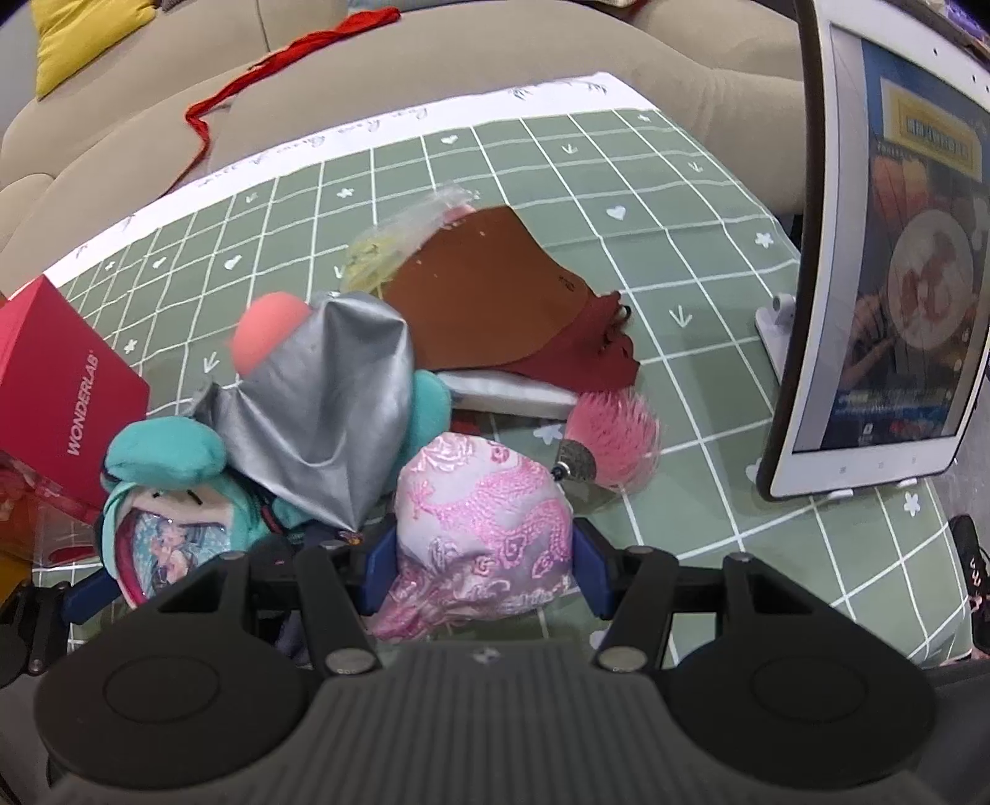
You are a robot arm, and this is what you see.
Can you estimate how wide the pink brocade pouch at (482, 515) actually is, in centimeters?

Roughly 5.1 centimeters.

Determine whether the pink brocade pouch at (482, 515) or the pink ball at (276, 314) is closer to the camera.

The pink brocade pouch is in front.

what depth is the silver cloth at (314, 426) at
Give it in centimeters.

18.1 centimeters or so.

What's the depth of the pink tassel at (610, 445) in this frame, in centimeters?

Somewhere near 18.1 centimeters.

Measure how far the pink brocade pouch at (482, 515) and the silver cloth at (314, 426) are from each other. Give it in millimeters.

I get 92 millimeters.

